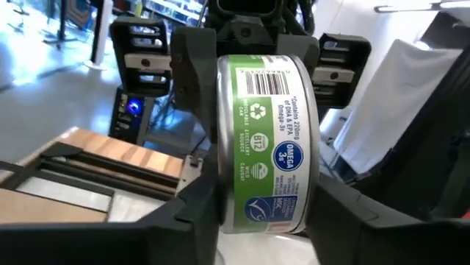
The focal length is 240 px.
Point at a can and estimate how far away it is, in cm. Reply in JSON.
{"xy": [268, 151], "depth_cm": 7.9}
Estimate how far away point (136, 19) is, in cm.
16.2
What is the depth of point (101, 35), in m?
3.140
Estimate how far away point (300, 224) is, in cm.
9.1
